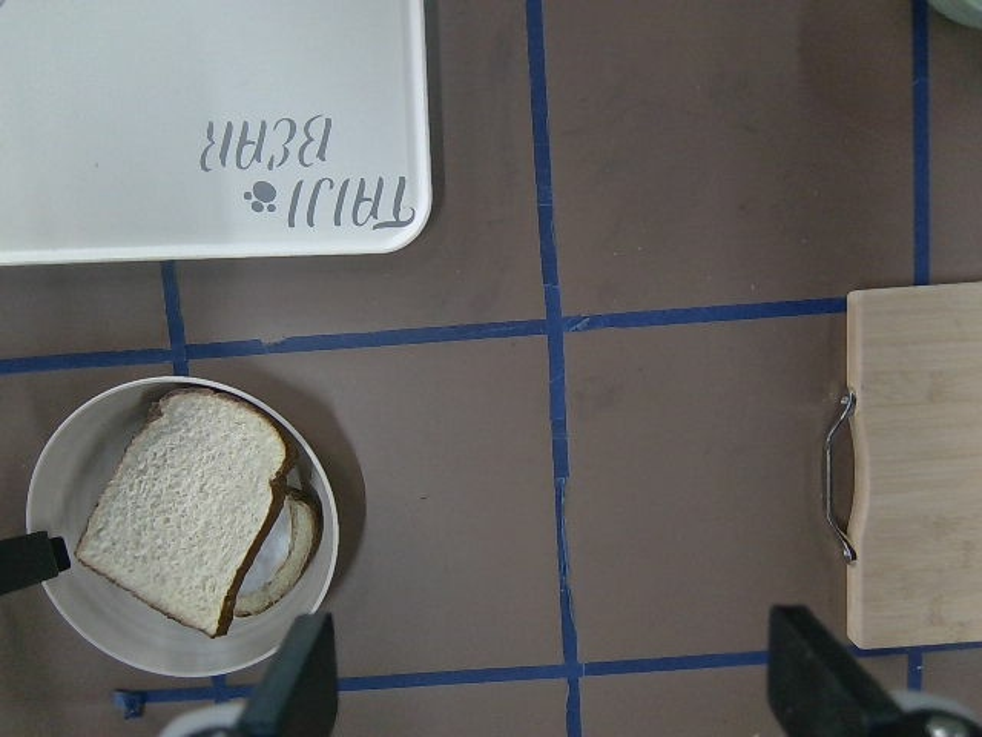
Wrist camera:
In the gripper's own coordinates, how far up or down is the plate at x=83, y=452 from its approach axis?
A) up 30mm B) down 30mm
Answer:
B
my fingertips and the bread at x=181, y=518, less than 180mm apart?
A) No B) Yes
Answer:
A
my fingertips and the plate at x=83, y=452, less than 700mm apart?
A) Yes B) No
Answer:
A
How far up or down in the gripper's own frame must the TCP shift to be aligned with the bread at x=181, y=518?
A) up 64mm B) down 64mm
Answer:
B
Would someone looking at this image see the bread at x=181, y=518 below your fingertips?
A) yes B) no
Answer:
B
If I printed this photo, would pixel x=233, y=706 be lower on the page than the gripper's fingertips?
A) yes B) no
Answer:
A
